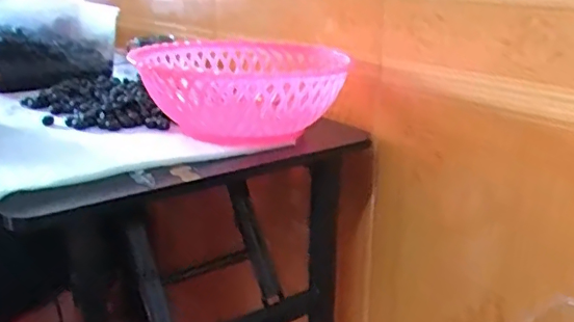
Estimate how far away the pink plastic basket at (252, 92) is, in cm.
87.8
